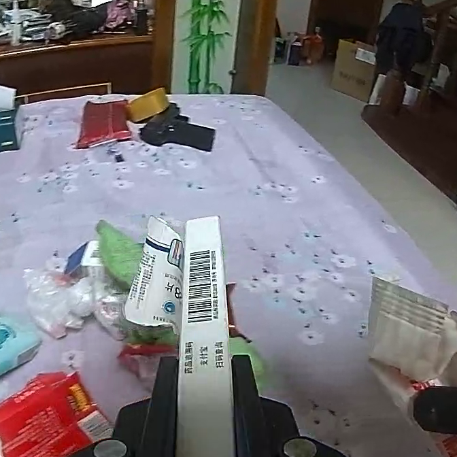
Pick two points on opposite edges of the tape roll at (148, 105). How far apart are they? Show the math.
Actual size ≈ 7.1 cm
Opposite edges: (127, 112), (168, 98)
Size in pixels = √((168 - 127)² + (112 - 98)²) = 43 px
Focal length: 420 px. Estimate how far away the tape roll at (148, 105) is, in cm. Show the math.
Depth = focal length × actual size / size in pixels = 420 × 7.1 / 43 = 69.3 cm
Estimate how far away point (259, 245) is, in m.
0.44
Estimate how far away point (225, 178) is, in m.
0.55
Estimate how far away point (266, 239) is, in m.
0.45
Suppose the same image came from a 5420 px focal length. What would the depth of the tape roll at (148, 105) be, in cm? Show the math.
Depth = focal length × actual size / size in pixels = 5420 × 7.1 / 43 = 894.9 cm
